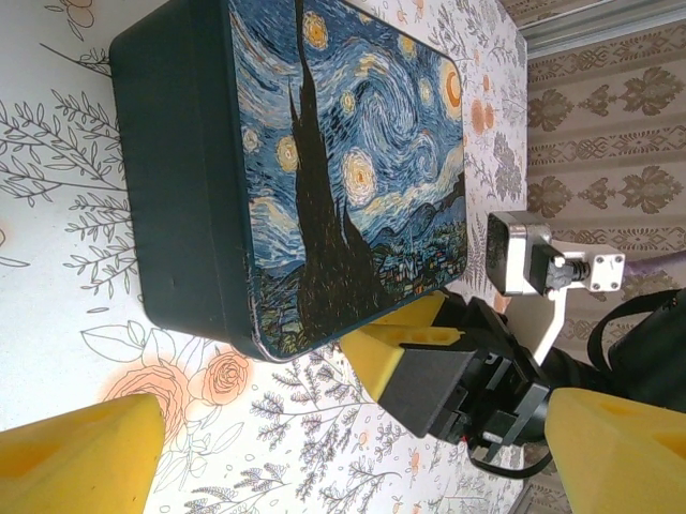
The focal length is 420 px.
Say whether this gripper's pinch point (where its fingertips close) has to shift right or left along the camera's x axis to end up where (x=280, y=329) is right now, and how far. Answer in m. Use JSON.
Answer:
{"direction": "left", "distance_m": 0.023}

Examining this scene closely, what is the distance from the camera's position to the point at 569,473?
0.281 feet

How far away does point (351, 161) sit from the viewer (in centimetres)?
16.3

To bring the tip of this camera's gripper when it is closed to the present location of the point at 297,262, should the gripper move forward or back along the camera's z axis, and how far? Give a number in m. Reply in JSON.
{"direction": "forward", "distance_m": 0.047}

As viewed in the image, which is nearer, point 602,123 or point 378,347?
point 378,347

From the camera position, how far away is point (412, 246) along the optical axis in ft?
0.668

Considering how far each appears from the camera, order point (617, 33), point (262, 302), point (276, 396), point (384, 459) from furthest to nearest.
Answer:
point (617, 33) > point (384, 459) > point (276, 396) > point (262, 302)

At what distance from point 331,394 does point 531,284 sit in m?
0.143

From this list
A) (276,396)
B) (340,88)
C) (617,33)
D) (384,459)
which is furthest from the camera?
(617,33)

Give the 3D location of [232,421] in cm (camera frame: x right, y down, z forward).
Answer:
(-5.8, 8.3, 21.1)

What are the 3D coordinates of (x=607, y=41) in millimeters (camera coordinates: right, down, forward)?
(396, -329, 627)

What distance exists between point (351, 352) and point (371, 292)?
2.46 inches

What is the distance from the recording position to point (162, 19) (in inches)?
5.24

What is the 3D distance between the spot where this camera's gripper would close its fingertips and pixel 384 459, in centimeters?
26.7

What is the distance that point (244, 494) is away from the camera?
21.8 cm

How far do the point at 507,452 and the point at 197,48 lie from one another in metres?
0.636

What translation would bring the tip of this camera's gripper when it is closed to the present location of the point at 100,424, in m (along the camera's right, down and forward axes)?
(-0.047, -0.004, -0.018)

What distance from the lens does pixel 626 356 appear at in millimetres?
229

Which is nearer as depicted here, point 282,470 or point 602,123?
point 282,470

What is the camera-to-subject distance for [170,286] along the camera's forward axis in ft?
0.515

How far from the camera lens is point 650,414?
0.075 meters

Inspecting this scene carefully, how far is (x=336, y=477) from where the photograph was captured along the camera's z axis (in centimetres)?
27.9

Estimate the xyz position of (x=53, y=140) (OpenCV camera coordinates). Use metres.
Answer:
(-0.105, -0.042, 0.148)

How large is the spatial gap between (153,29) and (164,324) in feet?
0.357

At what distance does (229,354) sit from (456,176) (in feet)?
0.525

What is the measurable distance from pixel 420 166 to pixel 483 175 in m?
0.321

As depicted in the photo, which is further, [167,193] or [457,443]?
[457,443]
